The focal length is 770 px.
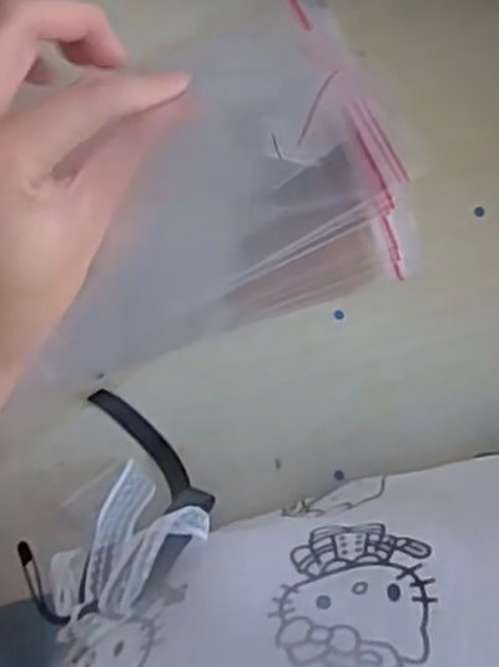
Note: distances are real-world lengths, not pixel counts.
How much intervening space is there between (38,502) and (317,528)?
0.436 feet

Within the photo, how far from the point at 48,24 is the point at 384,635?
0.200 meters

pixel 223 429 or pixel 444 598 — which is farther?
pixel 223 429

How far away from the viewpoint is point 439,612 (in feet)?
0.735

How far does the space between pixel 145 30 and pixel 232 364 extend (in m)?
0.142

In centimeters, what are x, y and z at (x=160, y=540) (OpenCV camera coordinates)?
(-2.7, 6.1, 25.2)

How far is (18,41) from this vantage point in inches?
8.80

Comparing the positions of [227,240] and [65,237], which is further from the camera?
[227,240]

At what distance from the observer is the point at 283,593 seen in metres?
0.240

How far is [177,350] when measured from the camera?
0.328 metres

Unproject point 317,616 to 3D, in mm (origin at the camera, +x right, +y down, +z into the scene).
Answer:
(19, 76, 231)

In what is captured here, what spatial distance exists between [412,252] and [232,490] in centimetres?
12.2

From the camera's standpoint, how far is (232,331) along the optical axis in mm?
326

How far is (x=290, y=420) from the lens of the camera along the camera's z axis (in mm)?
331

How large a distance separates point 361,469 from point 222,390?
0.065m

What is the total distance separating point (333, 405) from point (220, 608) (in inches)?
4.28

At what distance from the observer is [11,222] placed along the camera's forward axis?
0.230 metres

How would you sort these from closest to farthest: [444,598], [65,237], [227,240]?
[444,598]
[65,237]
[227,240]

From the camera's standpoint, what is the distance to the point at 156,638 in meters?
0.241

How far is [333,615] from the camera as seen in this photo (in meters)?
0.231

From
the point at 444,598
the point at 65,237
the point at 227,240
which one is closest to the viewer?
the point at 444,598

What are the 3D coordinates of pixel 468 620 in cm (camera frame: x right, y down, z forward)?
(5.7, 7.3, 22.0)
